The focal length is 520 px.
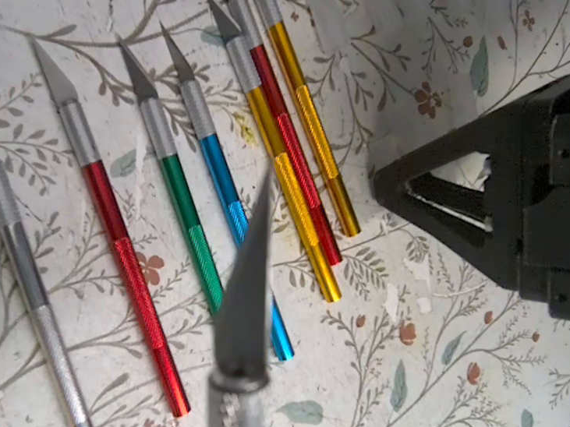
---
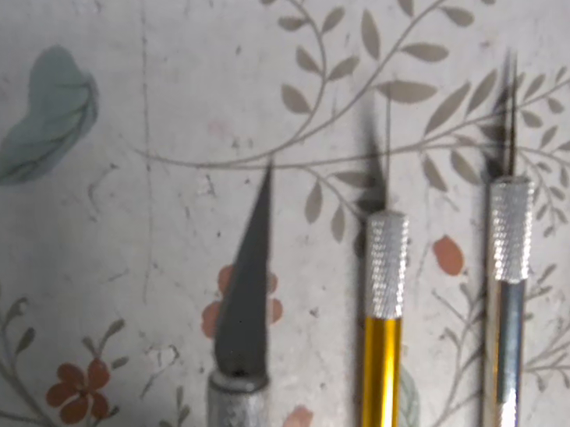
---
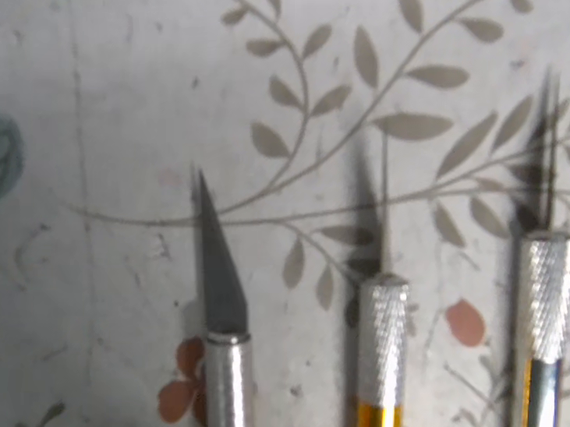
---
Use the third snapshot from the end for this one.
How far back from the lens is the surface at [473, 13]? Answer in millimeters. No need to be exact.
about 326 millimetres

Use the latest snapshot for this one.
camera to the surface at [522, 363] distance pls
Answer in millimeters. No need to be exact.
about 96 millimetres

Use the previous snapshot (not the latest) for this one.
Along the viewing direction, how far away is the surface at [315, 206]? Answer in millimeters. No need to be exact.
about 109 millimetres

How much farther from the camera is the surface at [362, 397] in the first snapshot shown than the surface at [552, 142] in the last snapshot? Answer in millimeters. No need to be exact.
151 millimetres

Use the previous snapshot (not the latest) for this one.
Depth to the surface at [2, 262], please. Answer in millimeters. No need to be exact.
about 90 millimetres

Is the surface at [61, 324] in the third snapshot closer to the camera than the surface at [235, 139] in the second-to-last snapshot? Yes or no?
yes

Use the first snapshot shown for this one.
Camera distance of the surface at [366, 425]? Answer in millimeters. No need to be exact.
about 248 millimetres

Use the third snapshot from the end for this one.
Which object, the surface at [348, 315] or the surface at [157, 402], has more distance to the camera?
the surface at [348, 315]

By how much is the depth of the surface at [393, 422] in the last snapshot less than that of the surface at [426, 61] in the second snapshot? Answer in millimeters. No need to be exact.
27 millimetres

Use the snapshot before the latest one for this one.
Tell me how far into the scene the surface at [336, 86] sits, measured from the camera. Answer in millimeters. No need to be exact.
about 109 millimetres

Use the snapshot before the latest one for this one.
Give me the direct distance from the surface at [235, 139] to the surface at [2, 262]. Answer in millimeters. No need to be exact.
about 48 millimetres

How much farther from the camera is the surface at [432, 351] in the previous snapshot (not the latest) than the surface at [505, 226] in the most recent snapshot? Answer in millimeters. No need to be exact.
25 millimetres

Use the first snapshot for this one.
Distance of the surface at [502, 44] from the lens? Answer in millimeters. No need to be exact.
about 340 millimetres

